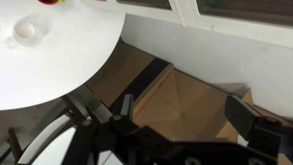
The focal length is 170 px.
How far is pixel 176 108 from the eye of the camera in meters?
1.159

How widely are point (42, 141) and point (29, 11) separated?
45.37 inches

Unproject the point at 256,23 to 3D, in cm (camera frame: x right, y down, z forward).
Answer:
(15.6, -8.3, 23.9)

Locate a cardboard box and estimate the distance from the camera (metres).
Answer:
(196, 91), 1.183 metres

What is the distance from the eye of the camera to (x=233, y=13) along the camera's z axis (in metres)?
0.254

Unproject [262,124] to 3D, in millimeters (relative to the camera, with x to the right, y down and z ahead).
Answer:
(76, 27, 110)

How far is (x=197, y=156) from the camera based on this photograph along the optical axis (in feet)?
0.258

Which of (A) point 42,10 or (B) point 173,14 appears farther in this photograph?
(A) point 42,10

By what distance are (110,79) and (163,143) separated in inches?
53.26

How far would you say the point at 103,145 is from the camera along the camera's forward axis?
0.368 ft

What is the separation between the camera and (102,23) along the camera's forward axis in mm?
802

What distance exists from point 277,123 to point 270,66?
28.46 inches

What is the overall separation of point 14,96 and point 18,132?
4.727ft

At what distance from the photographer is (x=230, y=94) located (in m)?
1.088

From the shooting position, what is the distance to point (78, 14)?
2.357ft

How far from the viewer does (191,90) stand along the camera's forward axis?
47.36 inches

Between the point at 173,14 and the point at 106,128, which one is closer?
the point at 106,128
